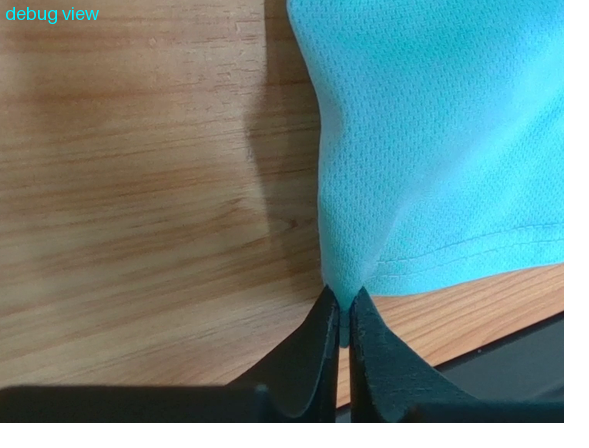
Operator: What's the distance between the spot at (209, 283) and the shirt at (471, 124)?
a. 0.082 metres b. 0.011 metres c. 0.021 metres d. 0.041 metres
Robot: a
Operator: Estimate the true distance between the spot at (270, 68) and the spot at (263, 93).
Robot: 0.006 metres
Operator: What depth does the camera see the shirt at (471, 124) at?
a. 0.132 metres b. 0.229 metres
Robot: a
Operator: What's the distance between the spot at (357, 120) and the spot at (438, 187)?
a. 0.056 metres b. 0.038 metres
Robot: b
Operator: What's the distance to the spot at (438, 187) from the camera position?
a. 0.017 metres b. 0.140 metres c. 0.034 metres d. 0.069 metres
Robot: b
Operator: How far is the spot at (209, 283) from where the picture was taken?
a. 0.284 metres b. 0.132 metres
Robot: b
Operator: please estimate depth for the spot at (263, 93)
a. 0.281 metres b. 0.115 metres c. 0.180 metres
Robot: b
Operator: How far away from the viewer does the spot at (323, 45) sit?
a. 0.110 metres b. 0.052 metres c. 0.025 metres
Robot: a
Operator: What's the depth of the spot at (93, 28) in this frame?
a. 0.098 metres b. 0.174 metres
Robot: a
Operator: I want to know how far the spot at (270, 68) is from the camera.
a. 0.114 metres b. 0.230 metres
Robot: a
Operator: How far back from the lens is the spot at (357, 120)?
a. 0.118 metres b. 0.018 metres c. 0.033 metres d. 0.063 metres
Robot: a
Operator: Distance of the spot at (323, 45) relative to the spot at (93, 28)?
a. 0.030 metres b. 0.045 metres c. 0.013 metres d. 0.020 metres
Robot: b
